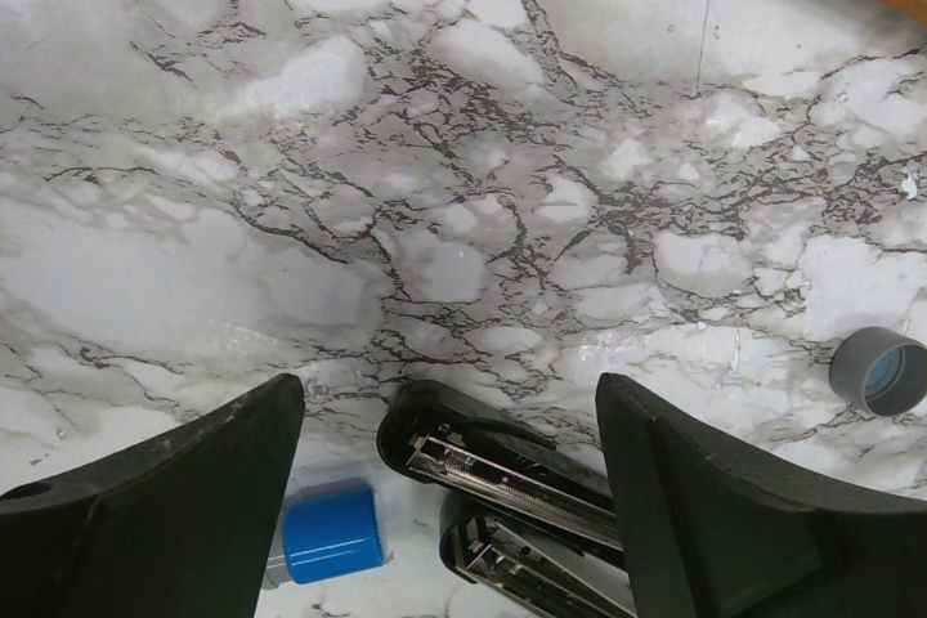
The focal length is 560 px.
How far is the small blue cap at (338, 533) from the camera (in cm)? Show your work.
Physical size: about 3.2 cm
Endpoints: (283, 546), (377, 525)
Size in the image = sqrt((377 - 283)^2 + (546 - 525)^2) = 96 px
Distance from the camera = focal length * physical size / size in the image = 560 * 3.2 / 96 = 18.7 cm
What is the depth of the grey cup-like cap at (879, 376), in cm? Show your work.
Physical size: about 3.3 cm
Endpoints: (866, 410), (897, 333)
Size in the image = sqrt((897 - 866)^2 + (410 - 333)^2) = 83 px
Distance from the camera = focal length * physical size / size in the image = 560 * 3.3 / 83 = 22.3 cm
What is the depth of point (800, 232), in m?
0.20
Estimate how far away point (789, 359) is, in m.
0.22
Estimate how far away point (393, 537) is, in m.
0.22
